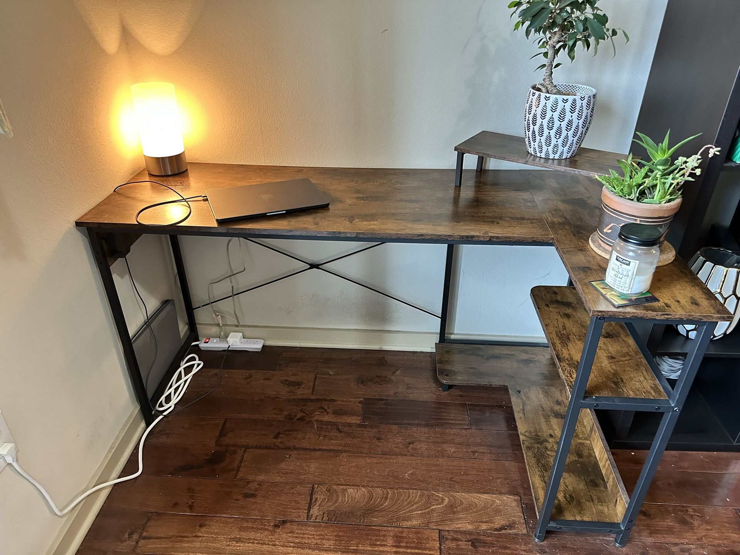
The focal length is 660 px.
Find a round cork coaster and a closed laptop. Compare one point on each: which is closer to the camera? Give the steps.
Round cork coaster: pixel (606, 254), depth ≈ 143.5 cm
Closed laptop: pixel (265, 199), depth ≈ 166.6 cm
Depths: 143.5 < 166.6
Answer: round cork coaster
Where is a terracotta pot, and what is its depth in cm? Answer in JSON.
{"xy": [631, 215], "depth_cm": 137.3}
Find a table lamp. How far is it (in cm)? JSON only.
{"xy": [159, 128], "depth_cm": 177.5}
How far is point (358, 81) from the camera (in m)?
1.831
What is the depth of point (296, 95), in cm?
186.0
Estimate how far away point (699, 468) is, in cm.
178.7
